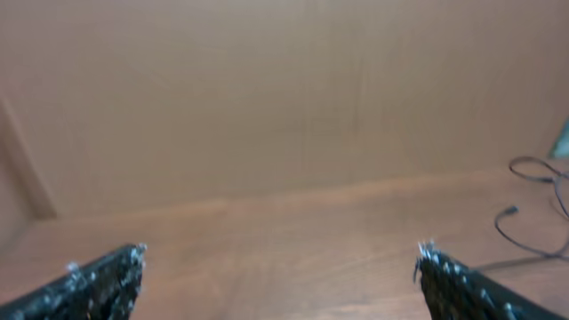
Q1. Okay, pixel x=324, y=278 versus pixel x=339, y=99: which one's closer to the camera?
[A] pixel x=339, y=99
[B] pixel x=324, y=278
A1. B

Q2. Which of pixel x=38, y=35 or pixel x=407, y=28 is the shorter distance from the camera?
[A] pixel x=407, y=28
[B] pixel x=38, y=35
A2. B

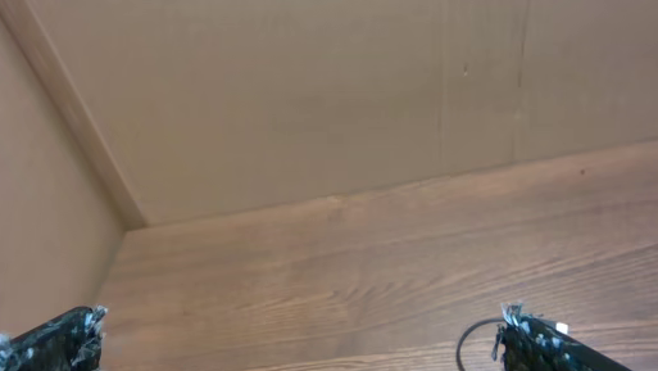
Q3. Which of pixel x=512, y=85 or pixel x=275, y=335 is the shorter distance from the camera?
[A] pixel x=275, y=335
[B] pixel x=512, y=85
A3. A

